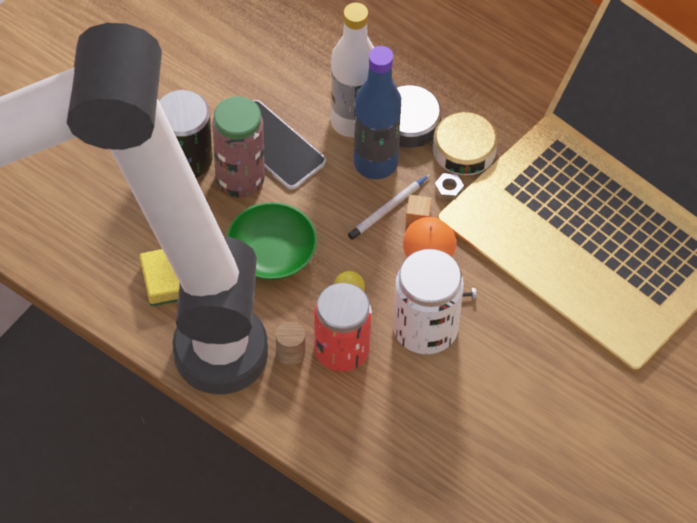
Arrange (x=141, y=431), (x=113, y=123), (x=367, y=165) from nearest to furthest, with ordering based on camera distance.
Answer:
(x=113, y=123) → (x=367, y=165) → (x=141, y=431)

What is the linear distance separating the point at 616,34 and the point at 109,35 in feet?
2.774

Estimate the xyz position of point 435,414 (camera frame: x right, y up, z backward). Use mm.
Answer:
(108, -191, -2692)

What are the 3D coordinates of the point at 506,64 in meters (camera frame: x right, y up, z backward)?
(0.219, 0.273, -2.985)

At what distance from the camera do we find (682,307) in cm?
276.7

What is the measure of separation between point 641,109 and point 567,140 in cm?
11.8

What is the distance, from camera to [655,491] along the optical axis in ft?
8.664

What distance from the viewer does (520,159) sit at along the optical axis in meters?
2.886

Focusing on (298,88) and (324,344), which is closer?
(324,344)

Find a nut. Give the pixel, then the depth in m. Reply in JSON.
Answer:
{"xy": [449, 181], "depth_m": 2.870}

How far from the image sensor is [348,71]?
2.796 m

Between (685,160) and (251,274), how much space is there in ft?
2.031

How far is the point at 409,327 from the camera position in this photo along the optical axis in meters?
2.689

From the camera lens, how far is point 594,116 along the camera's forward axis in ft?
9.450

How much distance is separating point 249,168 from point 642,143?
521 mm

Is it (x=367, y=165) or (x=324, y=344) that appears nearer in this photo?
(x=324, y=344)

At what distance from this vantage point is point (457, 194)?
9.365 ft

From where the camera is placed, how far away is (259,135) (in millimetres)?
2761
